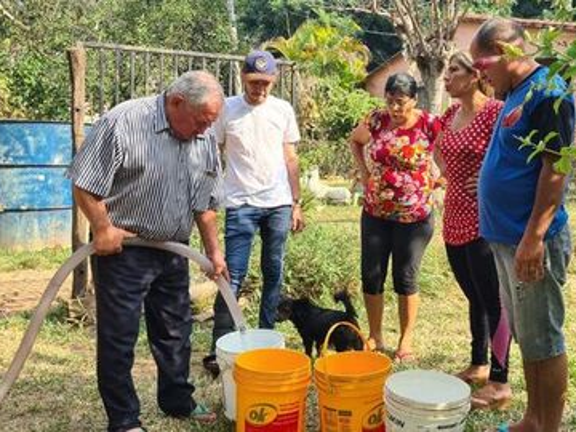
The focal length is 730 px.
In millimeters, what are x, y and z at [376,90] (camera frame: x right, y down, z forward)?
(3252, -4599, 26559)

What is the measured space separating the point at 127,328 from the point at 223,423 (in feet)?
2.29

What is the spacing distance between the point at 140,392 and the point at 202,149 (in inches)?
56.7

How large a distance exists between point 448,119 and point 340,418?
6.23ft

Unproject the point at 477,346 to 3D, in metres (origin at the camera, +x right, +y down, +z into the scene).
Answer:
(1.00, 0.69, 3.81)

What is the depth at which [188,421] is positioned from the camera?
351cm

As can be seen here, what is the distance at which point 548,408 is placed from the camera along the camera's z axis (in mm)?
2756

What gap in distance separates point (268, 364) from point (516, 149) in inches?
52.3

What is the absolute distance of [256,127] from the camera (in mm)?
4139

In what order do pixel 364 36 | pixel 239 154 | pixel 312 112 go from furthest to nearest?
pixel 364 36 → pixel 312 112 → pixel 239 154

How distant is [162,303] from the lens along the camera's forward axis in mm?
3397

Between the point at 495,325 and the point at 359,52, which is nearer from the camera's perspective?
the point at 495,325

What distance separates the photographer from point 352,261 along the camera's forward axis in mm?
6211

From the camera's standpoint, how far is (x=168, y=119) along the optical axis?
124 inches

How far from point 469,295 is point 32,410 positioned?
2277 millimetres

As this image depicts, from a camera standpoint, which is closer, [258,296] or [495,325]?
[495,325]

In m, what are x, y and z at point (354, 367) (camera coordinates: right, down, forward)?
(0.27, 0.62, 2.99)

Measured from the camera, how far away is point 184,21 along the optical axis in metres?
22.9

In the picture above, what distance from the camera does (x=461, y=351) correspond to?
455cm

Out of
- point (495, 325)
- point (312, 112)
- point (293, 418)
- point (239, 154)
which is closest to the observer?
point (293, 418)

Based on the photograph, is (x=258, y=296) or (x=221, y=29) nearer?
(x=258, y=296)

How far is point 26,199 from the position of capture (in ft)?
28.0

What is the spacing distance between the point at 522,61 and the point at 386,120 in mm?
1538
